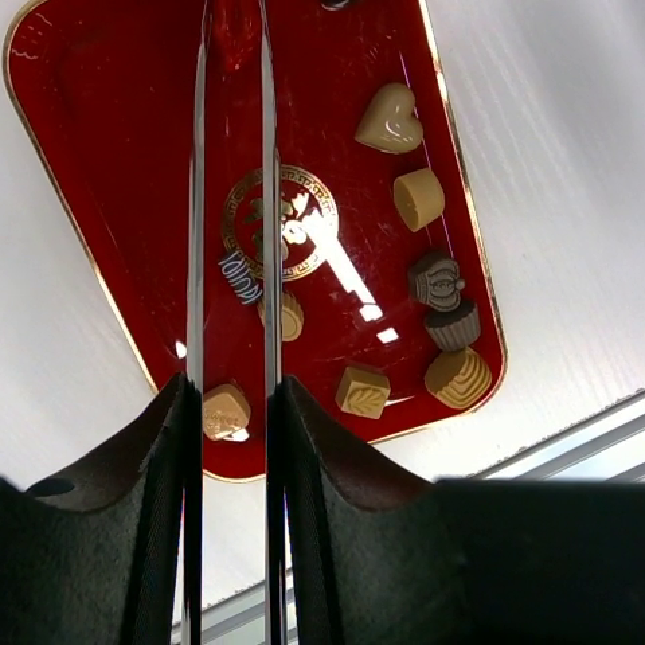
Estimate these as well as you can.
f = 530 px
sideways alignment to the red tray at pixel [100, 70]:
2.3 inches to the left
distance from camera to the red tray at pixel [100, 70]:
9.0 inches
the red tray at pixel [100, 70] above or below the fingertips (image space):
above
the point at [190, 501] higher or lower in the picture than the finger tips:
lower
